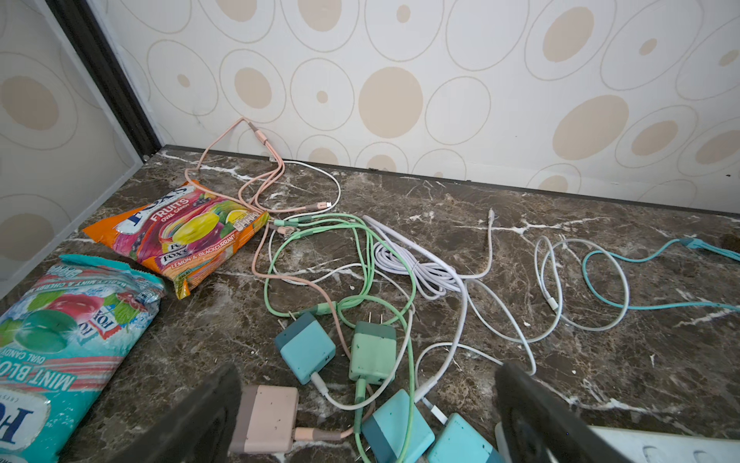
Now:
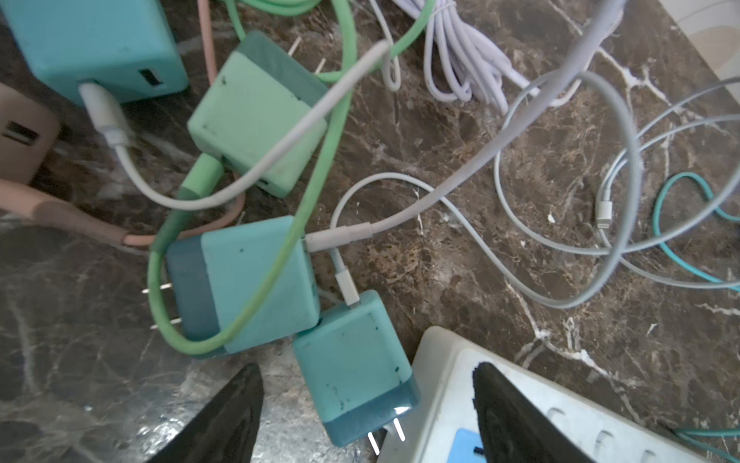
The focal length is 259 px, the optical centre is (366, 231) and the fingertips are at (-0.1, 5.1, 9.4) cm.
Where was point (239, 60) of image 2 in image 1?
[360, 336]
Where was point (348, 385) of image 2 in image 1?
out of view
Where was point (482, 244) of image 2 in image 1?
[495, 360]
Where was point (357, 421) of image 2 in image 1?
out of view
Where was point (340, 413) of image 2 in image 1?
out of view
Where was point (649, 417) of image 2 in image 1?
[716, 433]
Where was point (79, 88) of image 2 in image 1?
[311, 376]
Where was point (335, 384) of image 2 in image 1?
out of view
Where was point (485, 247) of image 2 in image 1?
[498, 361]
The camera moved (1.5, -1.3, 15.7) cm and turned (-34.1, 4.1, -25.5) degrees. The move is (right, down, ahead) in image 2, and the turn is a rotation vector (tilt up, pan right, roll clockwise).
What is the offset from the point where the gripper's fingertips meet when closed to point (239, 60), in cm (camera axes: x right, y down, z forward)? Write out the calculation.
Same point in image 1: (360, 336)
Lens distortion: small, but non-square pixels can throw off triangulation
Depth ~ 9.3 cm
Right of the camera ~ -4.6 cm
Down from the camera ~ -5.8 cm
From the fingertips = (right, down, depth) - fingertips = (-4.6, -5.8, 9.3) - (-0.1, 5.1, 9.4) = (-4.5, -10.9, -0.1) cm
Between the fingers? no
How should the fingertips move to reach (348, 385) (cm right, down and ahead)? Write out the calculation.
Same point in image 1: out of view, so can't triangulate
Depth ~ 10.1 cm
Right of the camera ~ -0.7 cm
Down from the camera ~ 5.6 cm
From the fingertips = (right, down, depth) - fingertips = (-0.7, 5.6, 10.1) - (-0.1, 5.1, 9.4) = (-0.6, 0.5, 0.7) cm
Between the fingers? yes
